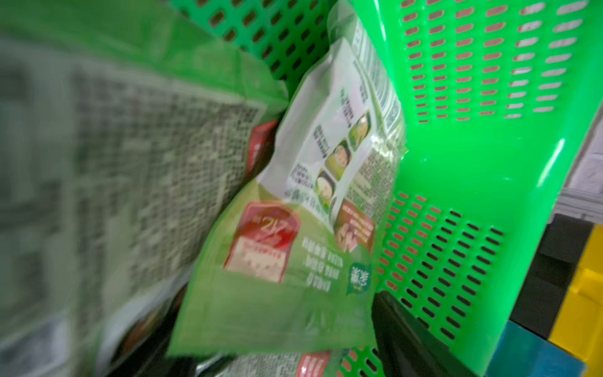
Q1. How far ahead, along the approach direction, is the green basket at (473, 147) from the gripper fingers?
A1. Still 8.8 cm.

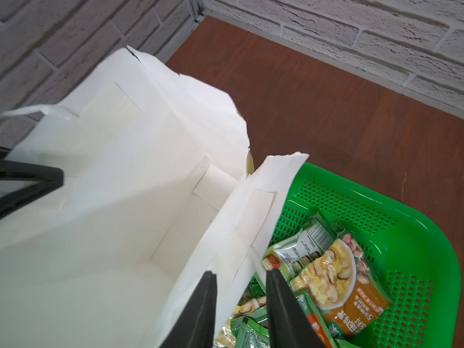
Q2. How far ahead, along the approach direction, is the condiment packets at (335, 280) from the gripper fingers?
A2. Still 13.0 cm.

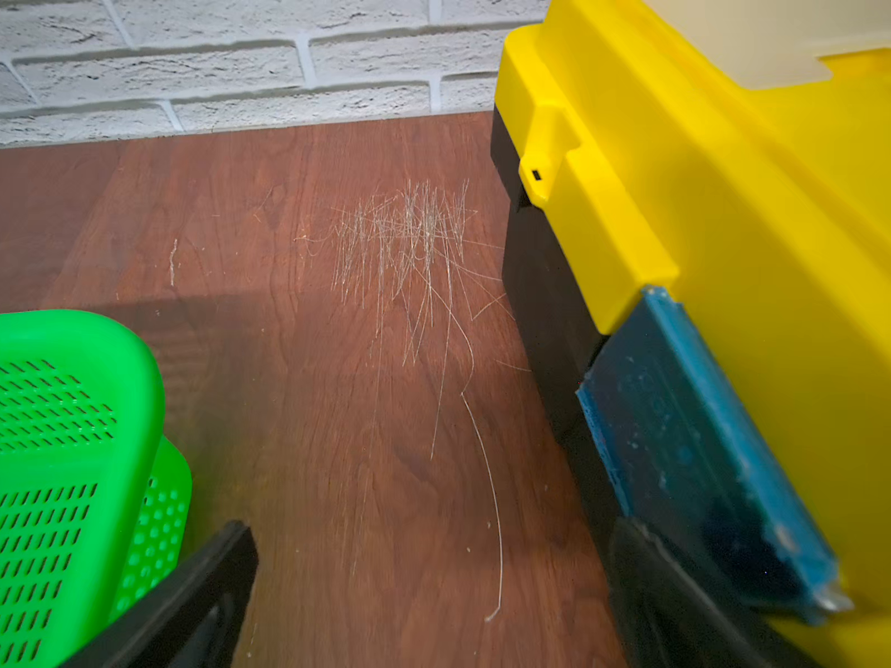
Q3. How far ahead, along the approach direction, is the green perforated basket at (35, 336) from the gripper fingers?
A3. Still 8.2 cm.

